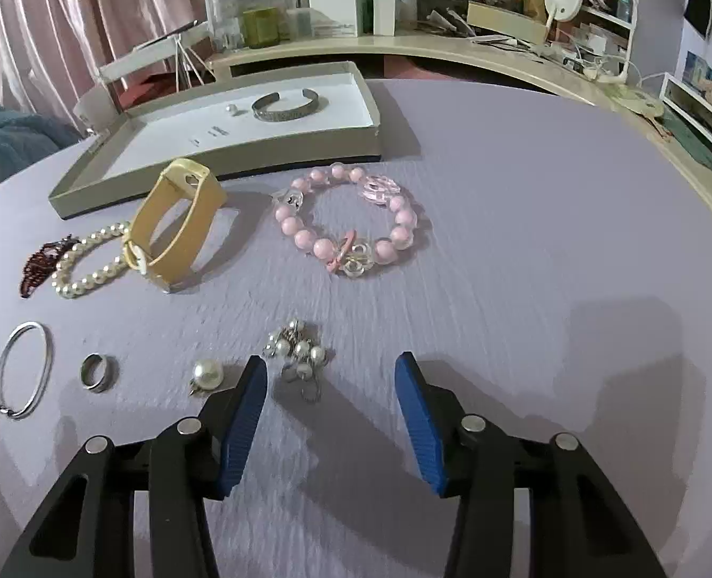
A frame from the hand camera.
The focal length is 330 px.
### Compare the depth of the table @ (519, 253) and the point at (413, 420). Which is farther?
the table @ (519, 253)

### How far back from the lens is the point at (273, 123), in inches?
10.6 inches

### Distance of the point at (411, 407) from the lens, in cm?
9.7 centimetres

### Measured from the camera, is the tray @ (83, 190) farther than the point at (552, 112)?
no

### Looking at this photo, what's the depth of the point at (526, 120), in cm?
27.4 centimetres

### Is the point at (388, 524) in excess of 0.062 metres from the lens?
yes

